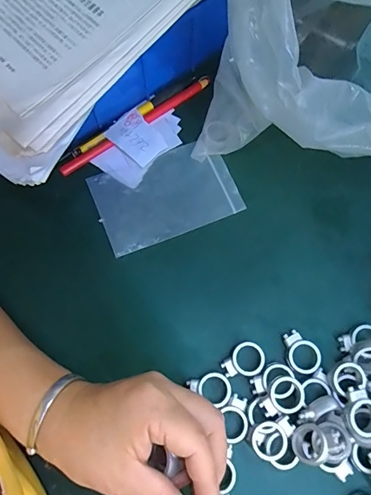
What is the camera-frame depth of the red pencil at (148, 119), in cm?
36.2
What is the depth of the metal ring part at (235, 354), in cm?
30.5
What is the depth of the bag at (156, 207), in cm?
34.9
